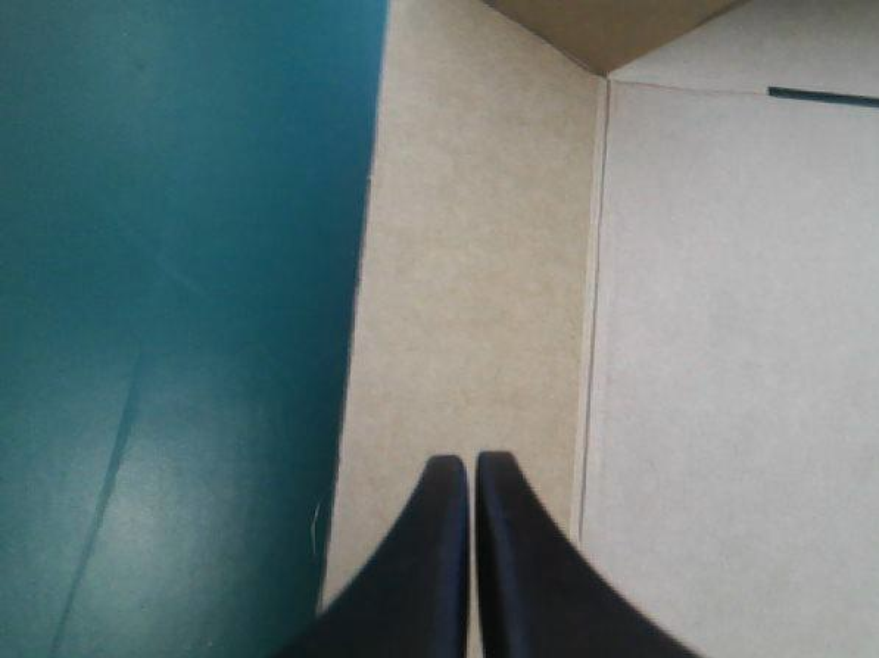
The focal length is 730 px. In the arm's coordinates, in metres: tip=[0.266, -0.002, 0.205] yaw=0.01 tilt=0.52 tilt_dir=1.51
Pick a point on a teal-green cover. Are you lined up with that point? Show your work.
Teal-green cover: at (187, 140)
Going straight down, the gripper lands at: (455, 468)
Offset right in the picture ≈ -0.095 m
Offset up in the picture ≈ 0.121 m
Picture right, in the arm's axes = (cos(yaw), sin(yaw)) = (cos(0.01), sin(0.01)) = (1.000, 0.010)
Picture up, in the arm's axes = (-sin(yaw), cos(yaw)) = (-0.010, 1.000)
Move = offset right × picture right + offset up × picture up = -0.095 × (1.000, 0.010) + 0.121 × (-0.010, 1.000) = (-0.096, 0.120) m
Goal = tip + move = (0.266, -0.002) + (-0.096, 0.120) = (0.170, 0.118) m
Distance to move = √((-0.096)² + 0.120²) = 0.154 m
Lined up (within 0.02 m)? 0.154 ≥ 0.02, so no
